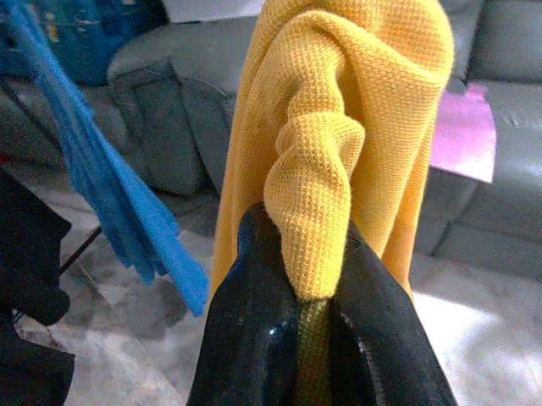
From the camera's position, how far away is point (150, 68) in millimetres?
869

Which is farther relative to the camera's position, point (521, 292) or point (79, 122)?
point (521, 292)

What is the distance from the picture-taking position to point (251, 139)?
0.271ft

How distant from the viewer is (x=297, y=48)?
0.07 metres

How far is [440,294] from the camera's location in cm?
92.6

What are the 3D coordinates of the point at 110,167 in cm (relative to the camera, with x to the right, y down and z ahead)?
(-27.1, -5.9, 57.9)

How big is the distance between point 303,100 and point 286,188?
1.7 cm

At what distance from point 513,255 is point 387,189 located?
0.99m

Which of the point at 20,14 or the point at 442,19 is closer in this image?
the point at 442,19

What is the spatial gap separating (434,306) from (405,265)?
35.96 inches

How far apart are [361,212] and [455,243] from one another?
3.068ft

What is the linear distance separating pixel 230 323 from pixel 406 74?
5.8cm

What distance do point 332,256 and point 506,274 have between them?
1099 millimetres

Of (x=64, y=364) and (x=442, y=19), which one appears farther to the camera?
(x=64, y=364)

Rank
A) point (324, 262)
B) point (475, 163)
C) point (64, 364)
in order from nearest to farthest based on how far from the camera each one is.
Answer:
point (324, 262) → point (64, 364) → point (475, 163)

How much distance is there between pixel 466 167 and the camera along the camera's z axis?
2.351ft

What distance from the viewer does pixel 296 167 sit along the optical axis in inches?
2.43

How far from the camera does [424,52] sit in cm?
7.0

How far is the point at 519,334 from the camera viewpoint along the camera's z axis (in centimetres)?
84.4

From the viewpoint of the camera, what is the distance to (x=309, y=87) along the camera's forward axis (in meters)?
0.07

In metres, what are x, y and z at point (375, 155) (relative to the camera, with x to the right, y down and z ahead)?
(0.024, -0.011, 0.080)

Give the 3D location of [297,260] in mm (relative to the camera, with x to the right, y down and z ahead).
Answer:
(5, 10, 60)

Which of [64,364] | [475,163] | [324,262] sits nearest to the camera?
[324,262]
